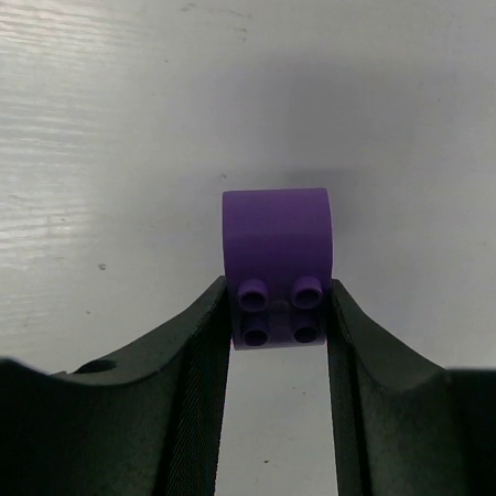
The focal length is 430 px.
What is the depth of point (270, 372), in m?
0.223
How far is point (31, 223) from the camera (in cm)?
16.7
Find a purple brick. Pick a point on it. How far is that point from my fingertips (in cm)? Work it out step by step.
Where the fingertips would meet: pixel (280, 285), depth ≈ 14.9 cm
Purple brick: pixel (276, 234), depth ≈ 12.7 cm
Ahead = object depth - fingertip depth = 12.7 - 14.9 = -2.2 cm
Right of the fingertips ≈ -0.1 cm
Down from the fingertips ≈ -1.8 cm
Straight-line distance = sqrt(ahead^2 + right^2 + down^2) = sqrt((-2.2)^2 + (-0.1)^2 + (-1.8)^2) = 2.8 cm
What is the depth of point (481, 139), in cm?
21.1
